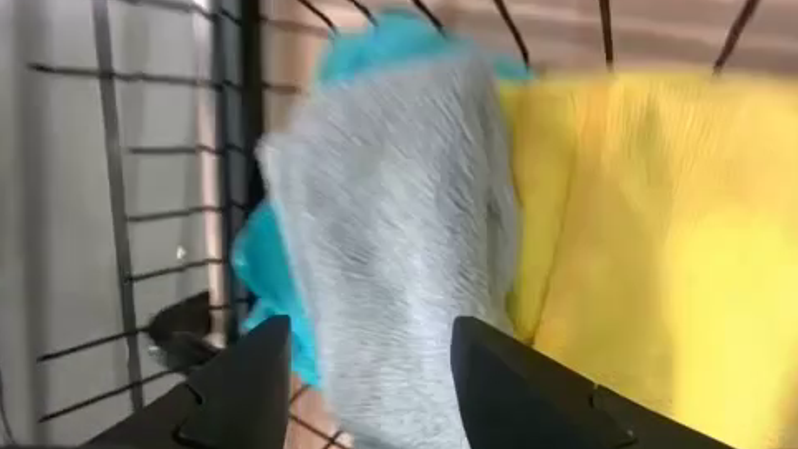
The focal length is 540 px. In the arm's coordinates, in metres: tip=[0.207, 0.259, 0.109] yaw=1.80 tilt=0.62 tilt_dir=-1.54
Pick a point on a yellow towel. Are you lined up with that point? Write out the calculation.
Yellow towel: pixel (674, 246)
Going straight down, the gripper lands at: (504, 263)
Error right in the picture: about 0.045 m
Error up in the picture: about 0.008 m
Picture right, in the arm's axes = (cos(yaw), sin(yaw)) = (cos(1.80), sin(1.80)) = (-0.227, 0.974)
Picture up, in the arm's axes = (-sin(yaw), cos(yaw)) = (-0.974, -0.227)
Move = error right * picture right + error up * picture up = 0.045 * (-0.227, 0.974) + 0.008 * (-0.974, -0.227) = (-0.018, 0.042) m
Target = tip + move = (0.207, 0.259) + (-0.018, 0.042) = (0.189, 0.301) m
Distance to move = sqrt((-0.018)^2 + 0.042^2) = 0.046 m
Lined up (within 0.02 m)? 0.046 >= 0.02, so no
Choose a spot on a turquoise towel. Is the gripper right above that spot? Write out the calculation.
Turquoise towel: pixel (278, 279)
Going straight down, the gripper lands at: (504, 263)
Error right in the picture: about -0.094 m
Error up in the picture: about -0.020 m
Picture right, in the arm's axes = (cos(yaw), sin(yaw)) = (cos(1.80), sin(1.80)) = (-0.227, 0.974)
Picture up, in the arm's axes = (-sin(yaw), cos(yaw)) = (-0.974, -0.227)
Move = error right * picture right + error up * picture up = -0.094 * (-0.227, 0.974) + (-0.020) * (-0.974, -0.227) = (0.041, -0.087) m
Target = tip + move = (0.207, 0.259) + (0.041, -0.087) = (0.248, 0.172) m
Distance to move = sqrt(0.041^2 + (-0.087)^2) = 0.096 m
Lined up (within 0.02 m)? 0.096 >= 0.02, so no
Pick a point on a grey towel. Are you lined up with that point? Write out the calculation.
Grey towel: pixel (403, 262)
Going straight down, the gripper lands at: (504, 263)
Error right in the picture: about -0.025 m
Error up in the picture: about 0.001 m
Picture right, in the arm's axes = (cos(yaw), sin(yaw)) = (cos(1.80), sin(1.80)) = (-0.227, 0.974)
Picture up, in the arm's axes = (-sin(yaw), cos(yaw)) = (-0.974, -0.227)
Move = error right * picture right + error up * picture up = -0.025 * (-0.227, 0.974) + 0.001 * (-0.974, -0.227) = (0.005, -0.025) m
Target = tip + move = (0.207, 0.259) + (0.005, -0.025) = (0.212, 0.234) m
Distance to move = sqrt(0.005^2 + (-0.025)^2) = 0.025 m
Lined up (within 0.02 m)? 0.025 >= 0.02, so no
